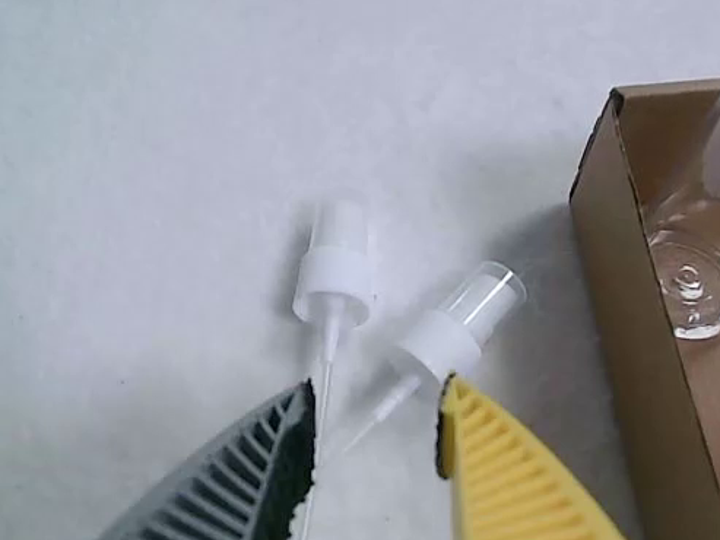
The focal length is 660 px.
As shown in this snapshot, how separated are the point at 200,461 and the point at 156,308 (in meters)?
0.13

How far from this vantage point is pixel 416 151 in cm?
24.7

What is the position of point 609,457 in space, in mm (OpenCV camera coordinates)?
(73, 55, 191)

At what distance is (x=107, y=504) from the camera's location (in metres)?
0.20

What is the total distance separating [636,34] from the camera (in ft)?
0.89

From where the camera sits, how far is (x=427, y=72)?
271 mm

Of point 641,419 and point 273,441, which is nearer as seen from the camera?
point 273,441

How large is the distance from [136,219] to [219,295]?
0.05 metres

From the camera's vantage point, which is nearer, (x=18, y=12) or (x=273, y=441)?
(x=273, y=441)

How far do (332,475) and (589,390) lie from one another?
8.3cm

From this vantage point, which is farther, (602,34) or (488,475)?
(602,34)

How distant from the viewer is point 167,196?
0.814ft

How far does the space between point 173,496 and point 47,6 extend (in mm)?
295

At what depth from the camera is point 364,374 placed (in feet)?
0.68

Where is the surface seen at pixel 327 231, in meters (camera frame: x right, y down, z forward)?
(-0.011, -0.013, 0.223)

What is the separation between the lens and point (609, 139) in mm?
188

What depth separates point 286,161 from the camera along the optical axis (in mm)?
250
